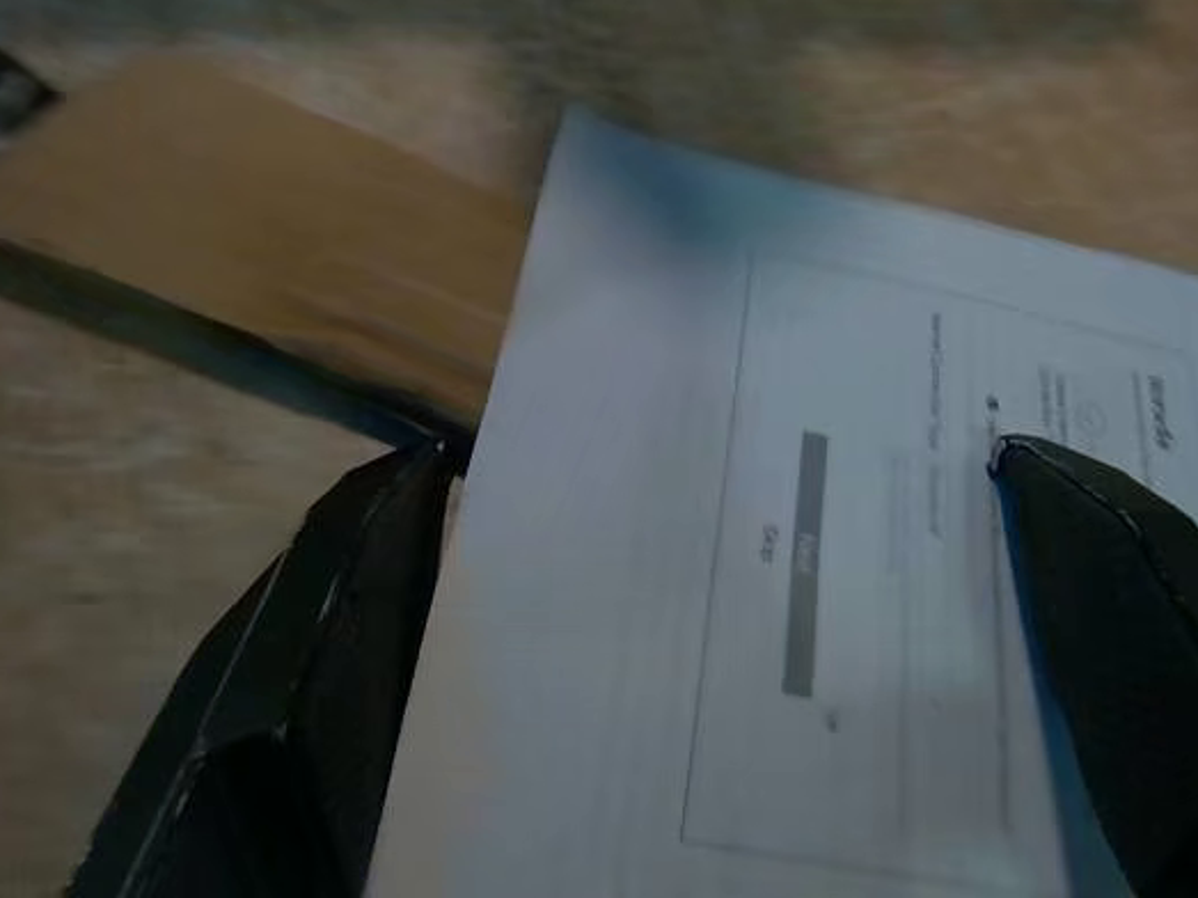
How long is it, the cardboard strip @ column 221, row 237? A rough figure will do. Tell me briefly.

Approximately 7 cm.

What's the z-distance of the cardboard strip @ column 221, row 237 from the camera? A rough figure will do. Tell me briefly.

Looks like 11 cm.

